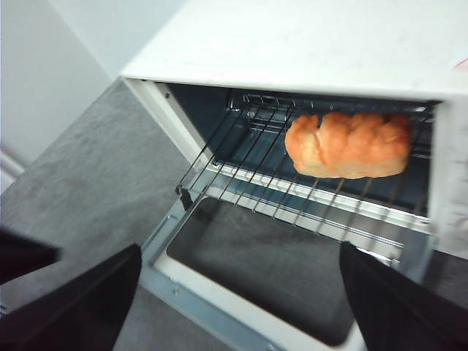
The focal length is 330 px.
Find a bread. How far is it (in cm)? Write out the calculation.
Position in the image: (349, 144)
Opposite edges: (285, 143), (409, 147)
Span in the image = √((409 − 285)² + (147 − 143)²) = 124 px
Real span ≈ 10.7 cm
Distance = focal length × real span ÷ span in the image = 330 × 10.7 ÷ 124 = 28.5 cm
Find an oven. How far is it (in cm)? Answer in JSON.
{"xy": [314, 43], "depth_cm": 22.6}
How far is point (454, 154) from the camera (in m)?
0.19
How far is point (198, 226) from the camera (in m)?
0.44
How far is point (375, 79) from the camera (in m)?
0.18
